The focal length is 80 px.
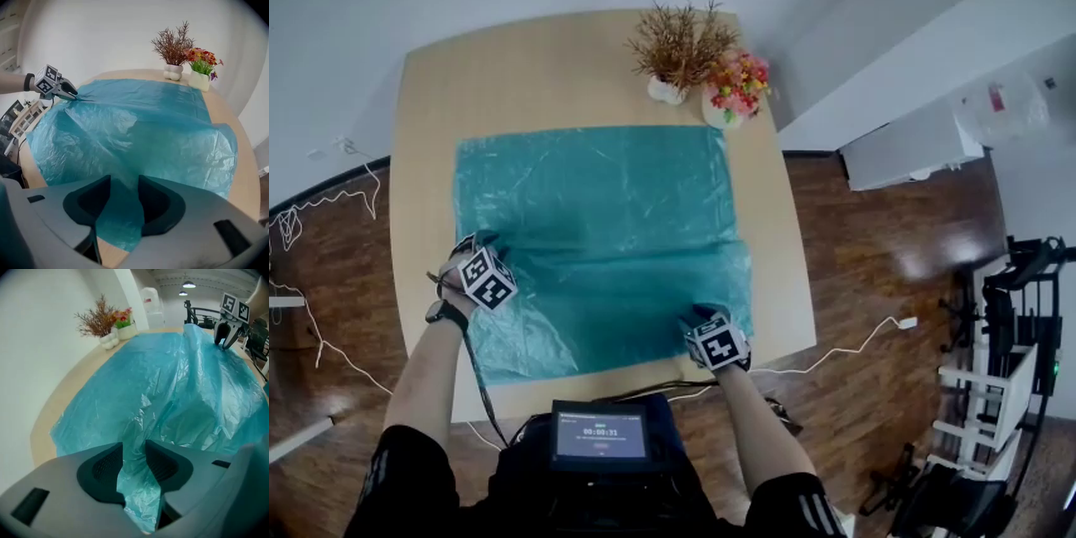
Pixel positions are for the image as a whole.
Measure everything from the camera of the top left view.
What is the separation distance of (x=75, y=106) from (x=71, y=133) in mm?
165

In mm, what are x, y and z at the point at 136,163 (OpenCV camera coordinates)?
(4, 46, 124)

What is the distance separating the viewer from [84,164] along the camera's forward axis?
12.5 cm

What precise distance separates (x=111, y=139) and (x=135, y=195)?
10.9cm

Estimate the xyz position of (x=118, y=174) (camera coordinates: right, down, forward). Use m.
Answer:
(-0.023, 0.063, 0.113)

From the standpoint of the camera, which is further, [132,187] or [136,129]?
[136,129]

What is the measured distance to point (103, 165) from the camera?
0.404 feet

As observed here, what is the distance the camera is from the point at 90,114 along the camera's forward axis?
21.7cm

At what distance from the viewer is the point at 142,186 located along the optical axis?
8.5cm

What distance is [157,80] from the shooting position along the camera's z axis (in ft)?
1.228

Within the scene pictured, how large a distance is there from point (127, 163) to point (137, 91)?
0.911 feet

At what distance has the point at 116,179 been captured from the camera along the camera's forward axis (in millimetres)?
109

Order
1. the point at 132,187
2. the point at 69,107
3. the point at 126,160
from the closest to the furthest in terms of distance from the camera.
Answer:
the point at 132,187, the point at 126,160, the point at 69,107

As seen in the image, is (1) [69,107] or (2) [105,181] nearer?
(2) [105,181]

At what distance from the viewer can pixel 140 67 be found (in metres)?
0.640

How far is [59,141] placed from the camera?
159 mm

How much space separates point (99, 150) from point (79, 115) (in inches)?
6.63
